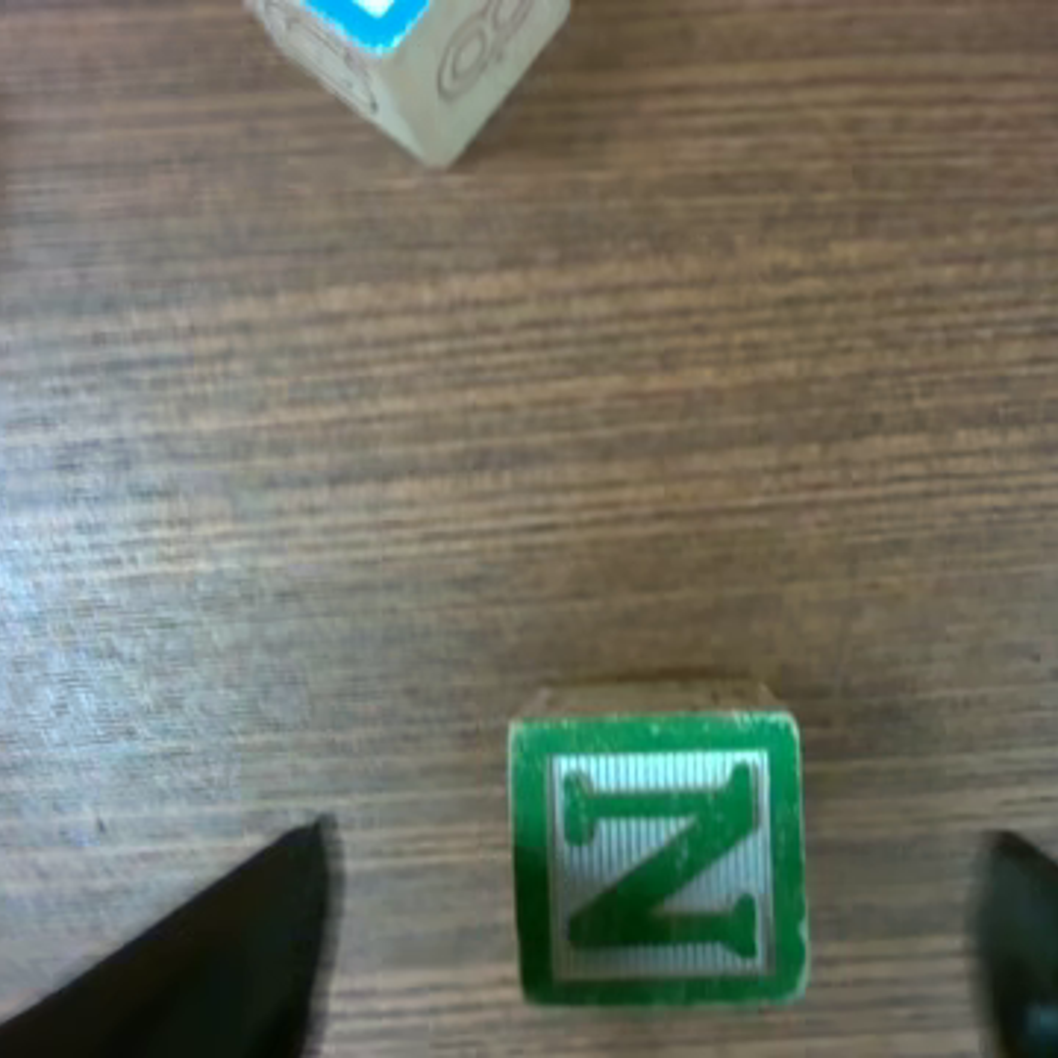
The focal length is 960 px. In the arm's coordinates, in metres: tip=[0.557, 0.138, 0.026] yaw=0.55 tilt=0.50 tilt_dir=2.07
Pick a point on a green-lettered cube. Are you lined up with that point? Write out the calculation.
Green-lettered cube: at (659, 897)
Where the gripper would land: (653, 875)
Offset right in the image ≈ 0.001 m
Offset up in the image ≈ -0.002 m
Image right, in the arm's axes = (cos(yaw), sin(yaw)) = (cos(0.55), sin(0.55)) = (0.853, 0.523)
Image up, in the arm's axes = (-sin(yaw), cos(yaw)) = (-0.523, 0.853)
Move = offset right × image right + offset up × image up = 0.001 × (0.853, 0.523) + (-0.002) × (-0.523, 0.853) = (0.002, -0.001) m
New position = tip + move = (0.557, 0.138) + (0.002, -0.001) = (0.559, 0.137) m
Distance to move = √(0.002² + (-0.001)²) = 0.002 m
Lined up (within 0.02 m)? 0.002 < 0.02, so yes
